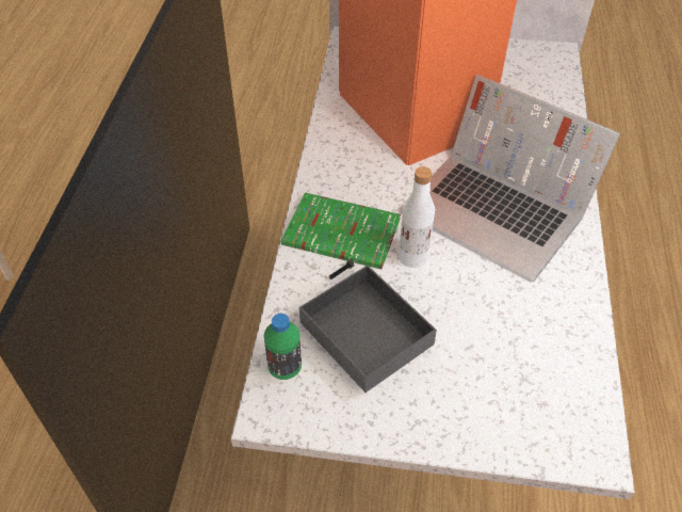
How far does the camera sit from point (522,498)?
Answer:
211cm
how far away is the bottle at pixel (417,222) from the camera in this shot
Answer:
140cm
in the picture how much farther away point (367,105) is than the tray at pixel (367,328)
Answer:
35cm
Which is the far one, point (345,465) or point (351,289)?
Answer:
point (345,465)
Depth estimate for the book at pixel (341,230), please.
Answer:
154cm
Looking at this photo, is point (99,148) farther from the camera than point (578,102)? Return a boolean.
Answer:
false
How far from the camera would you say point (259,305) is?
Answer:
254cm
